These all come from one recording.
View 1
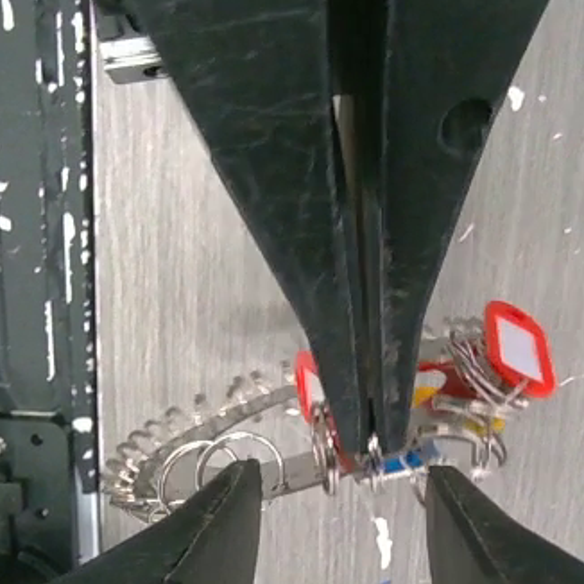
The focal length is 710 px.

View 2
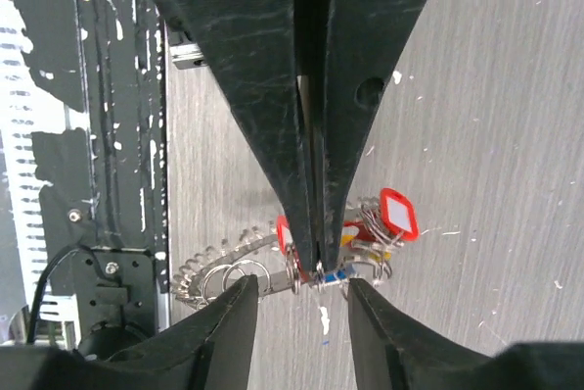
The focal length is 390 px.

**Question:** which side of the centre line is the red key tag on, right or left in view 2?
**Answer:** Right

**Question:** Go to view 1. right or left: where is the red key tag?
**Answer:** Right

